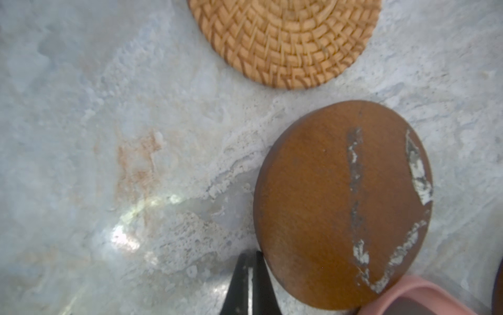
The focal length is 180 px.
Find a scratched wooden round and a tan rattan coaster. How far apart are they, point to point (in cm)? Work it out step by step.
Scratched wooden round: at (343, 202), depth ~ 9.2 cm
Tan rattan coaster: at (290, 43), depth ~ 8.8 cm
Offset in the image plane ~ 8.0 cm
Depth offset = 9.2 - 8.8 = 0.4 cm
Total distance = sqrt(offset in the image plane**2 + depth offset**2) = sqrt(8.0**2 + 0.4**2) = 8.0 cm
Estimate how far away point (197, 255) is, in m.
0.092
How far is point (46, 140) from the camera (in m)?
0.075
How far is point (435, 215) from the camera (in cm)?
12.3
